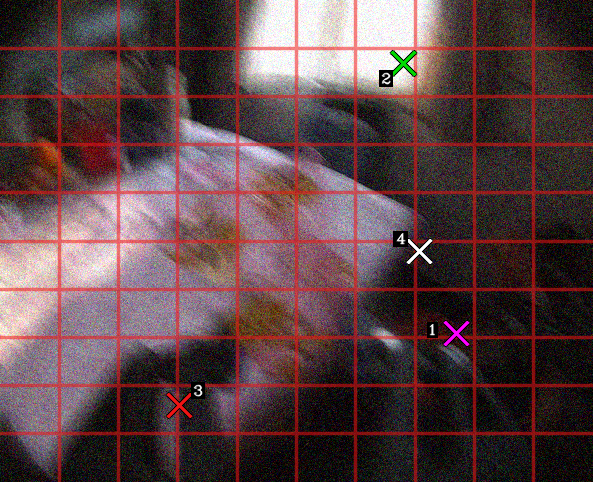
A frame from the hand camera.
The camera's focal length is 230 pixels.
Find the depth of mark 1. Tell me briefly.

Close to 39 cm.

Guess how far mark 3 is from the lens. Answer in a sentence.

It's 4 cm away.

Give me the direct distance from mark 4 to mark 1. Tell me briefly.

Around 79 cm.

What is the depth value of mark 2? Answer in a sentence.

The camera is 72 cm from mark 2.

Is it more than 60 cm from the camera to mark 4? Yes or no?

yes

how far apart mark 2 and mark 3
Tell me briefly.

Straight line: 119 cm.

